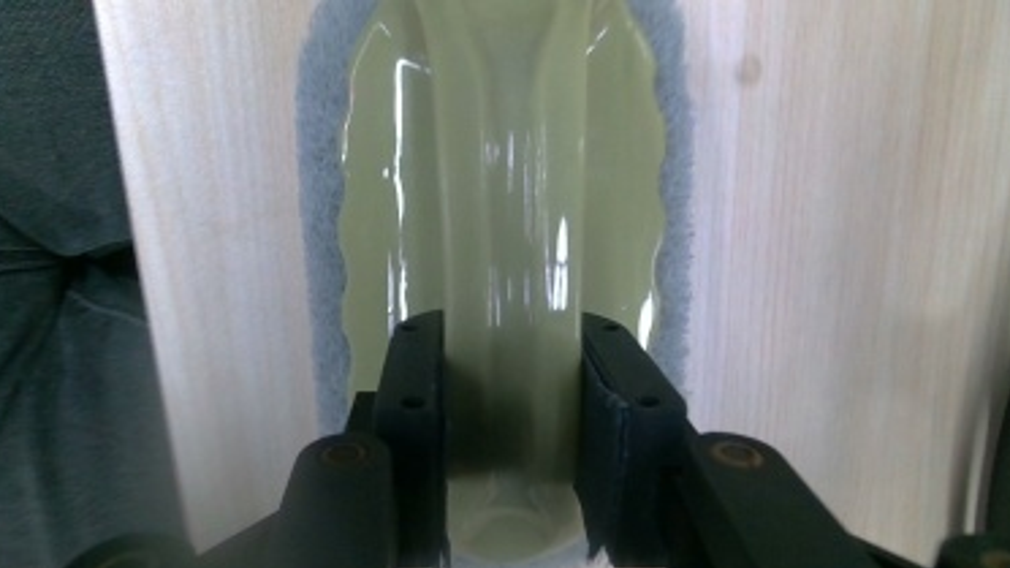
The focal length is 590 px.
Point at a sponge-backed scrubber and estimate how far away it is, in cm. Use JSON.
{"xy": [498, 55], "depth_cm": 8.7}
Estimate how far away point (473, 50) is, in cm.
8.7
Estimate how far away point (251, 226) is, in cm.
15.0
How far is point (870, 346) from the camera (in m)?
0.147
